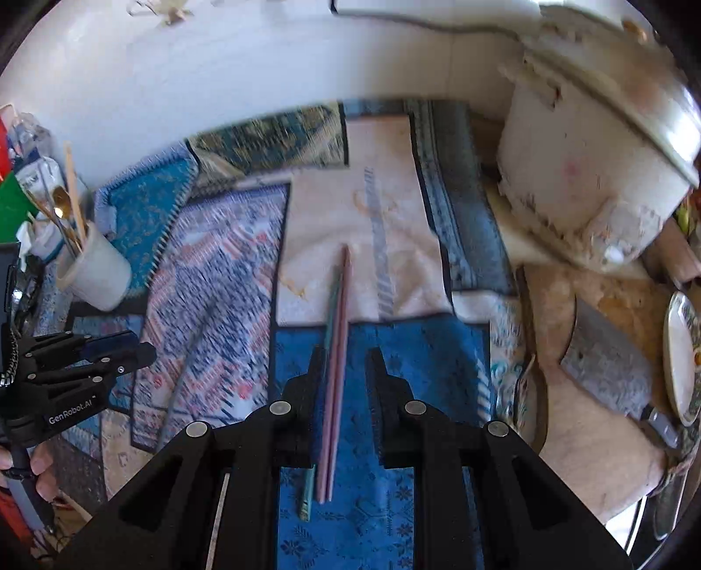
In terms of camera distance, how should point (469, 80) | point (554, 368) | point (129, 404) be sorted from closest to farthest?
point (554, 368), point (129, 404), point (469, 80)

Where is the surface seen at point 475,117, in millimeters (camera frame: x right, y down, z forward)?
(189, -245, 294)

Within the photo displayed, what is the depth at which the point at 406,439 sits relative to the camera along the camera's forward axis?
69mm

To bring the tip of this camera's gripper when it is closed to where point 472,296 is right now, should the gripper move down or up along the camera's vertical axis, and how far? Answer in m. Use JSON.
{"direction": "up", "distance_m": 0.031}

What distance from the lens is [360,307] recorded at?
244mm

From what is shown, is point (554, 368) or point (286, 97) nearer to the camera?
point (554, 368)

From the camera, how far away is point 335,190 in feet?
1.029

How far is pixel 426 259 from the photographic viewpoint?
257mm

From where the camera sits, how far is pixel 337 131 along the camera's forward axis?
1.102ft

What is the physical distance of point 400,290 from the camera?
24.7 cm

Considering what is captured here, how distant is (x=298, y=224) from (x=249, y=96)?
0.696ft

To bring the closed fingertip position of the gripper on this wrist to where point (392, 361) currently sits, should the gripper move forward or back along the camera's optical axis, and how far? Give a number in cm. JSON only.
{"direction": "forward", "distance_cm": 8.9}

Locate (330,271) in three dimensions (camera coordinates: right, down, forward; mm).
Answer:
(-12, -18, 262)

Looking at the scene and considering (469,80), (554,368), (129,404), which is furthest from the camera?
(469,80)

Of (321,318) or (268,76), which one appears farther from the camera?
(268,76)

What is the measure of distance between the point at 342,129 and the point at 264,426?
0.376m

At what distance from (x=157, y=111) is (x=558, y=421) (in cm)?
62.5

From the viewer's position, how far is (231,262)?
0.916 ft

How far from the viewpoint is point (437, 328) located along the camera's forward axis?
0.221 metres

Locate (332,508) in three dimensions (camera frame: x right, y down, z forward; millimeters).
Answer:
(-8, 177, 166)

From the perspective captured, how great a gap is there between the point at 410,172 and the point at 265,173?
19.6 centimetres

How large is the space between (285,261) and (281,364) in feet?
0.342

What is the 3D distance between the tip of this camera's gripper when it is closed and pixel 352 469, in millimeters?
119

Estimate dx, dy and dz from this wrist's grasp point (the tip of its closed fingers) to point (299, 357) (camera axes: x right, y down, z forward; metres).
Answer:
(-0.038, 0.022, 0.099)

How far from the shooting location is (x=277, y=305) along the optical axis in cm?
24.9

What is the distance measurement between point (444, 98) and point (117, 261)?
494mm

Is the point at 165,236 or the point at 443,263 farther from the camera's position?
the point at 165,236
